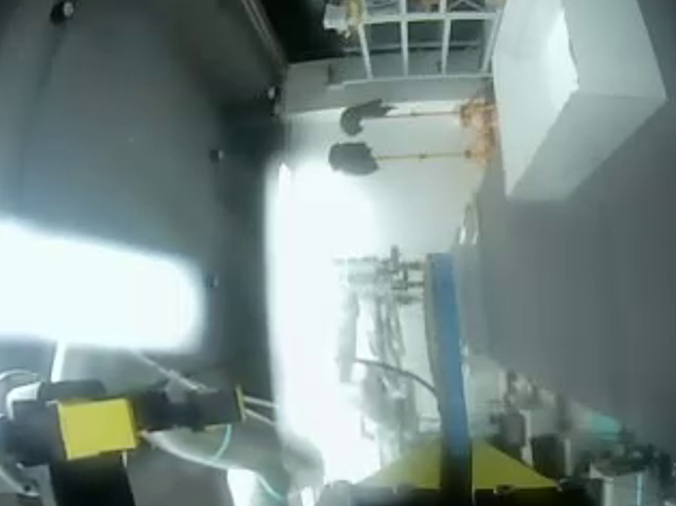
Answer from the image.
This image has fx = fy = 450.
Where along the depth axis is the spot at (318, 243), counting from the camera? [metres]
Its depth is about 5.036m.
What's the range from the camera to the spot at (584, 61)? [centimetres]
Close to 35.8cm.
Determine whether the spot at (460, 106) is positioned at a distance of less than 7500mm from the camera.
Yep
